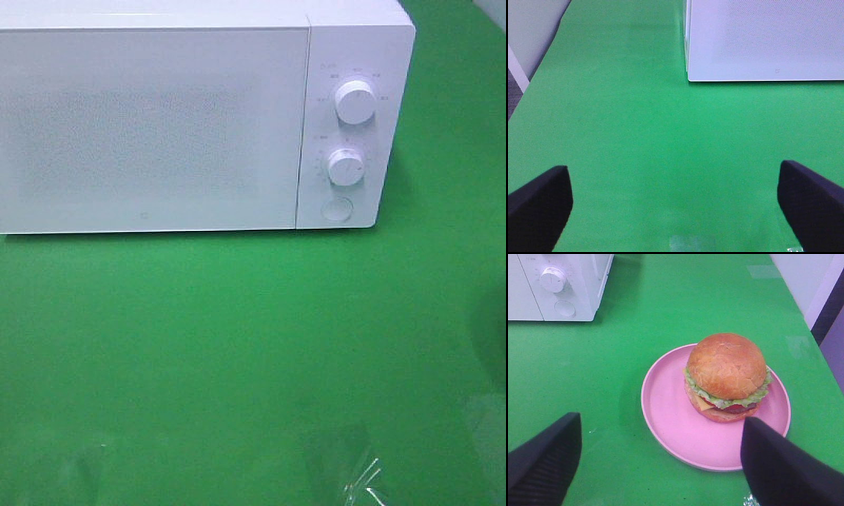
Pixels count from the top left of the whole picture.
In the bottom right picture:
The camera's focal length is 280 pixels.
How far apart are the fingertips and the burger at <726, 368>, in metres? 0.244
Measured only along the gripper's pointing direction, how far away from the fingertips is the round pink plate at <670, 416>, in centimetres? 24.6
